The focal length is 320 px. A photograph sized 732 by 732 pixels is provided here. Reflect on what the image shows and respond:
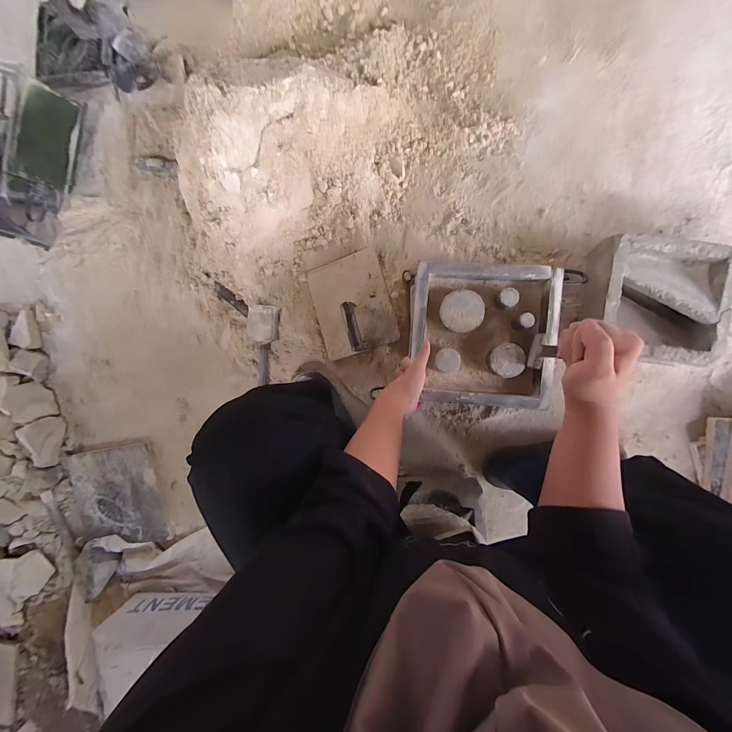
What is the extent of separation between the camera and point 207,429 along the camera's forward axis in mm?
324

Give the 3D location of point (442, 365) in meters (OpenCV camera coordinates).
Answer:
(0.132, -0.001, 0.550)

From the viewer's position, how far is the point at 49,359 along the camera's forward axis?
79.1 cm

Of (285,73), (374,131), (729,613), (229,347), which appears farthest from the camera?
(229,347)

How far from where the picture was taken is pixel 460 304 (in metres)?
0.543

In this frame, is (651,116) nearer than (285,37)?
Yes

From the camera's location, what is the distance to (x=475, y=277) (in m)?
0.547

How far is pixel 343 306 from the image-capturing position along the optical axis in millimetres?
627

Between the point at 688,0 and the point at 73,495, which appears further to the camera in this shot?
the point at 73,495

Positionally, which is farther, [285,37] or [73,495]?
[73,495]

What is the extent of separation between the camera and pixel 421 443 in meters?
0.686

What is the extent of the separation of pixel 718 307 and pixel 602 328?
0.423m

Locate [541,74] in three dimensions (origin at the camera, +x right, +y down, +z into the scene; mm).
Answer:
(346, -576, 625)

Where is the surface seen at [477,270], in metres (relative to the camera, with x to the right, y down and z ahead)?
(0.191, -0.163, 0.541)

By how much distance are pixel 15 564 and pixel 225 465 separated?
87.4 centimetres

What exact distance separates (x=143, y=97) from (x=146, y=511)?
3.130 ft

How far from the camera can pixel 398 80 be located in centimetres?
64.0

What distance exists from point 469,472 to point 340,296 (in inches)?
18.50

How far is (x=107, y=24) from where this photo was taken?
69.2cm

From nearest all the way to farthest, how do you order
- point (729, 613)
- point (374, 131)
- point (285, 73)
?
point (729, 613) → point (285, 73) → point (374, 131)

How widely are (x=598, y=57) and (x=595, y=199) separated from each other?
0.259 meters

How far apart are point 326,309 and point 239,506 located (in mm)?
474

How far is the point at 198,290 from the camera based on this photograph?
72.1 cm
